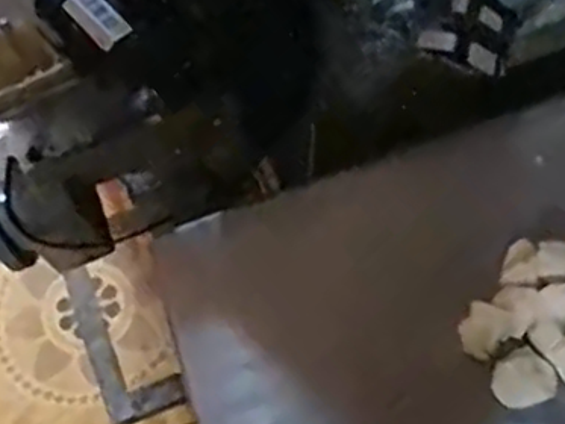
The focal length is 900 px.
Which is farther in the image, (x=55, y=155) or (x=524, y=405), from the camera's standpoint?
(x=55, y=155)

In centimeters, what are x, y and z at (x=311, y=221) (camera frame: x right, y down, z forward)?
(2.3, 0.8, 71.3)

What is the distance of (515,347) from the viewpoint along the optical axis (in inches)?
25.55

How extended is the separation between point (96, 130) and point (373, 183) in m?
0.246

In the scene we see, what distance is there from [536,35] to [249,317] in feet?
1.239

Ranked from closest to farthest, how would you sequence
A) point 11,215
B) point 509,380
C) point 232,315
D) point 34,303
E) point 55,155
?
point 509,380 < point 232,315 < point 55,155 < point 11,215 < point 34,303

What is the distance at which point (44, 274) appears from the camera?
159.8 cm

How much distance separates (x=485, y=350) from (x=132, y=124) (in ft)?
1.169

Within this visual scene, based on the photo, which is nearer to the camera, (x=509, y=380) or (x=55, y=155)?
(x=509, y=380)

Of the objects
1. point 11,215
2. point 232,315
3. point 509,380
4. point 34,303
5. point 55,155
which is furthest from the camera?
point 34,303

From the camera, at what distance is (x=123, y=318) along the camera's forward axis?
5.142 ft

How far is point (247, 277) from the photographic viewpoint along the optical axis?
0.709 m

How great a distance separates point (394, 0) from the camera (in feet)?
2.575

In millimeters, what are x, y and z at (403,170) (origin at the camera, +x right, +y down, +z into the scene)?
(98, -34, 717)

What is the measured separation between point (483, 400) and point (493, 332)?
0.050 m

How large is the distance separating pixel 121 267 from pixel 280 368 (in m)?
0.968

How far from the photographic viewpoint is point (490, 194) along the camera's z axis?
70.0 centimetres

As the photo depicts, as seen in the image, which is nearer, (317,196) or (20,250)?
(317,196)

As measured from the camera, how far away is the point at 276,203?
0.732 m

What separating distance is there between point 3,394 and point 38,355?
0.081 metres

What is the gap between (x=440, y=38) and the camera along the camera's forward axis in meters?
0.744

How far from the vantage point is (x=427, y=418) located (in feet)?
2.133

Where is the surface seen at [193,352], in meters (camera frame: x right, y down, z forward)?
(-0.068, 0.107, 0.694)
